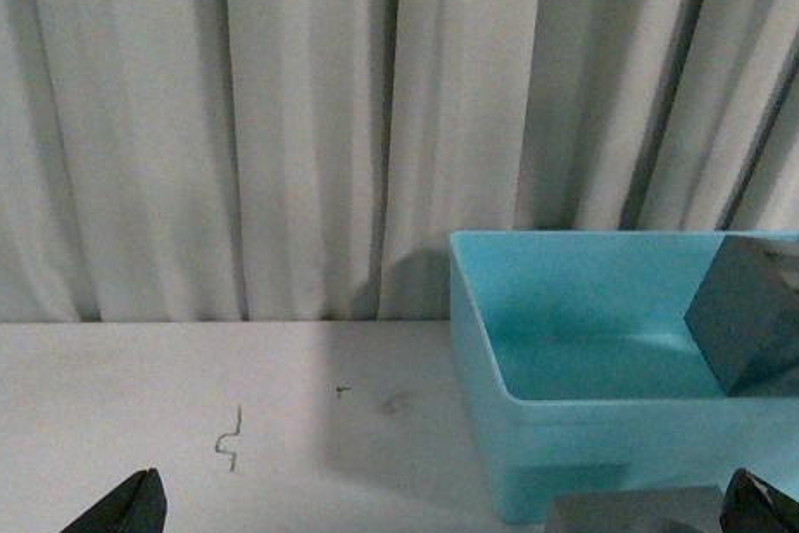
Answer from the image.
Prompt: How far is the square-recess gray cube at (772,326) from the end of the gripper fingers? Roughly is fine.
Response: The square-recess gray cube at (772,326) is 40cm away.

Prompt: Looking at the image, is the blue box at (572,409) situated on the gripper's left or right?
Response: It's right for the blue box at (572,409).

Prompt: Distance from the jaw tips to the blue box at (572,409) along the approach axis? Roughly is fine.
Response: Approx. 23cm.

